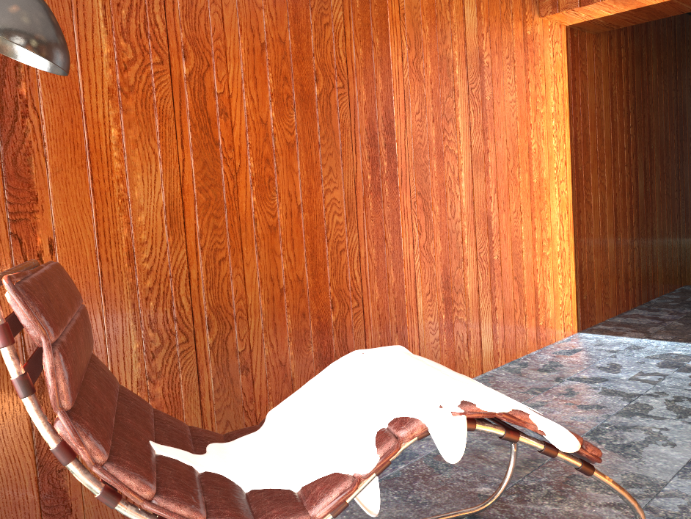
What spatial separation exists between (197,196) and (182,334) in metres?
0.46

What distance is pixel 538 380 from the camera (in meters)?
3.27

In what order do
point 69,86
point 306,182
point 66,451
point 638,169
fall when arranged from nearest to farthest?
point 66,451 < point 69,86 < point 306,182 < point 638,169

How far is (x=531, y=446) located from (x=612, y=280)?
142 inches

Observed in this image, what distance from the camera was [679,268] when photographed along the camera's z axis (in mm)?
5663

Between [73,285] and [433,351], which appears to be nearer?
[73,285]

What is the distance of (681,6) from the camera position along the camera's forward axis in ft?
12.4

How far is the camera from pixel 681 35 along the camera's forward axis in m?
5.61

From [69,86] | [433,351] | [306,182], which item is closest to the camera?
[69,86]

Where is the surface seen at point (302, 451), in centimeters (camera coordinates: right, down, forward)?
(-9, 42, 144)

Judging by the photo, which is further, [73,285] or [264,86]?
[264,86]

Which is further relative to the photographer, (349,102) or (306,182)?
(349,102)

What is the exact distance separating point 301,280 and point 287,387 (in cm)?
41

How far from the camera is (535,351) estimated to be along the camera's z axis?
3.83 meters

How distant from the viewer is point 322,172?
8.50 feet

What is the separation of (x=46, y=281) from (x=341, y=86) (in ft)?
5.53

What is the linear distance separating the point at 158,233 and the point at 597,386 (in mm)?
2183

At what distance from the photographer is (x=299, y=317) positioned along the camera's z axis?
2.51 metres

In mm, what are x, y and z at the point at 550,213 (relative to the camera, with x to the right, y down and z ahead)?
(1248, -277, 3967)

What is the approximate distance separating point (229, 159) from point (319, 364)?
886 mm

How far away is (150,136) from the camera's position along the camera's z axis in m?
2.05

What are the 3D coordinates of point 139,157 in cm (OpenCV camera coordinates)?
(-64, -32, 202)

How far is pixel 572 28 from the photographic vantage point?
4134 millimetres
